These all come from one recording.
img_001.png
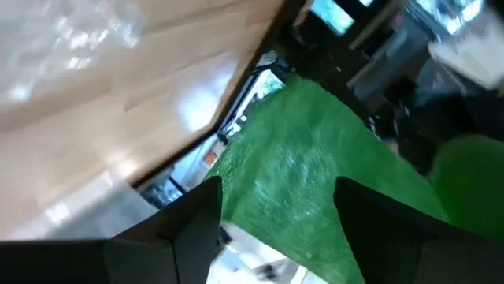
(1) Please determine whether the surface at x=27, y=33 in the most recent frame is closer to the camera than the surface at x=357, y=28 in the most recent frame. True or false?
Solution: True
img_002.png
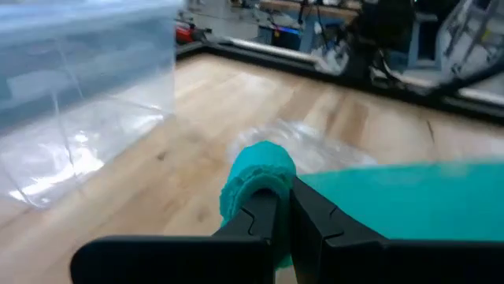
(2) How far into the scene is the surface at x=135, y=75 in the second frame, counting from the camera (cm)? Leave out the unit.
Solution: 28.4
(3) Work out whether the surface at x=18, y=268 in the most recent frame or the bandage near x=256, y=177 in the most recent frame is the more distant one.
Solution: surface at x=18, y=268 in the most recent frame
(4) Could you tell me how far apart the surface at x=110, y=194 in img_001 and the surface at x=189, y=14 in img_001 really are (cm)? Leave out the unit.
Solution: 35.0
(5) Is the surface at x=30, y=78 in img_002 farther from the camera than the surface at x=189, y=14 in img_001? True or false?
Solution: False
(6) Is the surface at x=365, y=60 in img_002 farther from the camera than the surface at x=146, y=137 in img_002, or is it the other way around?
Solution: surface at x=365, y=60 in img_002
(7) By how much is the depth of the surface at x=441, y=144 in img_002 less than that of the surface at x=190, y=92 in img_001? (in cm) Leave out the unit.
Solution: 10.8
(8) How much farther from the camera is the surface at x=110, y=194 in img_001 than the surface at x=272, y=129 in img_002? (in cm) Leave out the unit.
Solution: 9.0
